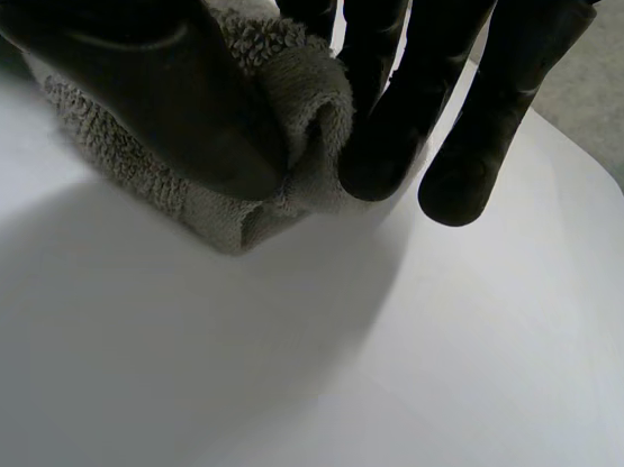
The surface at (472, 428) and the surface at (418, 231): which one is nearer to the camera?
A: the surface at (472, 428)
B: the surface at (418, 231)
A
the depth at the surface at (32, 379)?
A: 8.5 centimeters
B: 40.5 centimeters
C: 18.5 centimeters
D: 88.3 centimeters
A
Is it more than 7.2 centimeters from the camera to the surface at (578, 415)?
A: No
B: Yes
B
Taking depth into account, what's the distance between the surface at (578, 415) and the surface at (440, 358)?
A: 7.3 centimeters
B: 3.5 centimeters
A
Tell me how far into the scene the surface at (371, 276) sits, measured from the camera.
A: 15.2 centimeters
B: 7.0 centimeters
A
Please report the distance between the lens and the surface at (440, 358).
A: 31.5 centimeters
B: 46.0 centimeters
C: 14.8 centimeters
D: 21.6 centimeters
C
